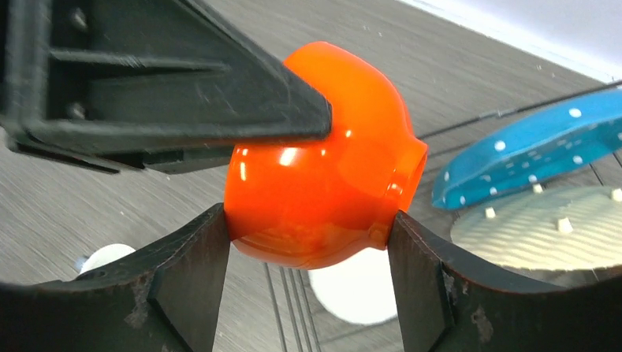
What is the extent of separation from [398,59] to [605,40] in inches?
10.28

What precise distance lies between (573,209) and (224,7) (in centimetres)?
54.0

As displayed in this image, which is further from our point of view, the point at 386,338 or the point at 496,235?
the point at 386,338

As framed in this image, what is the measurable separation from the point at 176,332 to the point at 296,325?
323mm

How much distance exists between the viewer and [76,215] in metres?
0.451

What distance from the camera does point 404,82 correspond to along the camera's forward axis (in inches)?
18.68

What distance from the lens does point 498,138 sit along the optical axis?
0.249m

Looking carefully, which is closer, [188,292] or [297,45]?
[188,292]

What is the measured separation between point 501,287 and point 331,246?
0.072m

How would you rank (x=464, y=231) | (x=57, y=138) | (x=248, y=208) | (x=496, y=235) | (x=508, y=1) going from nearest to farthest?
1. (x=57, y=138)
2. (x=248, y=208)
3. (x=496, y=235)
4. (x=464, y=231)
5. (x=508, y=1)

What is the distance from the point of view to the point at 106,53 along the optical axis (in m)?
0.109

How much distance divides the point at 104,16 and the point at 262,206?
0.081 metres

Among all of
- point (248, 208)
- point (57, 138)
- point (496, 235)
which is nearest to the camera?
point (57, 138)

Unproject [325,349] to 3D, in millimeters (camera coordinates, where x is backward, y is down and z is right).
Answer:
(-371, 190, 16)

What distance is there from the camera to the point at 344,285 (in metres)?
0.315

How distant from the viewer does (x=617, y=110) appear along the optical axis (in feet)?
0.731

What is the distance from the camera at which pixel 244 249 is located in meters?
0.138

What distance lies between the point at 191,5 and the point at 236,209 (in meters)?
0.069

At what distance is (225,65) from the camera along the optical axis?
0.106 meters

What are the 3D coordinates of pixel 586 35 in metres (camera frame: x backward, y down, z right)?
(-0.439, -0.186, 0.362)

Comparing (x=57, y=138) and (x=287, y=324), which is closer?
(x=57, y=138)

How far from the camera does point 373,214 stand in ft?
0.420

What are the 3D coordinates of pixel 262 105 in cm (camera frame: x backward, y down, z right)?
(-10.5, -2.1, -1.5)
